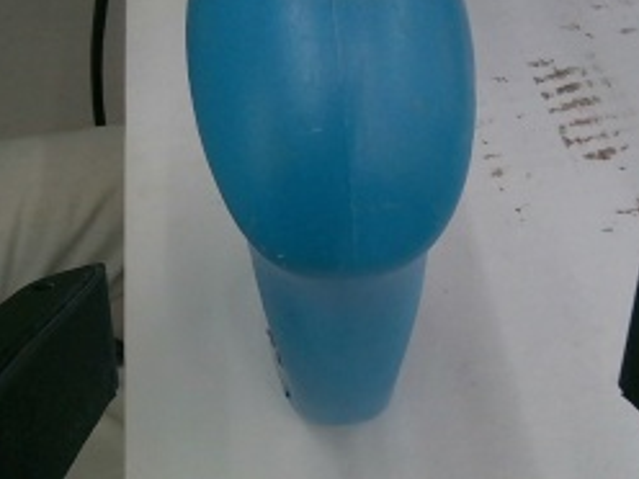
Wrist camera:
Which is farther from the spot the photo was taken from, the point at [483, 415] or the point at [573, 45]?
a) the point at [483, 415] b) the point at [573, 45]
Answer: b) the point at [573, 45]
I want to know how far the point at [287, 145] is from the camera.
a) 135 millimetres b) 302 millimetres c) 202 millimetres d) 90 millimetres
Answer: d) 90 millimetres
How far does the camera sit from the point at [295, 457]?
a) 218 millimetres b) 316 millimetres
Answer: a) 218 millimetres
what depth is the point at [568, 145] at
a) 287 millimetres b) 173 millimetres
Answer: a) 287 millimetres
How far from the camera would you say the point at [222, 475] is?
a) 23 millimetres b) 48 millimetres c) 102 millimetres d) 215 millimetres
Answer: d) 215 millimetres
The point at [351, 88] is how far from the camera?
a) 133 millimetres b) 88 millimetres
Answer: b) 88 millimetres
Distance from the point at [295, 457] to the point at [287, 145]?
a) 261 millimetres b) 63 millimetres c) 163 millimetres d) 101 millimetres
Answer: c) 163 millimetres
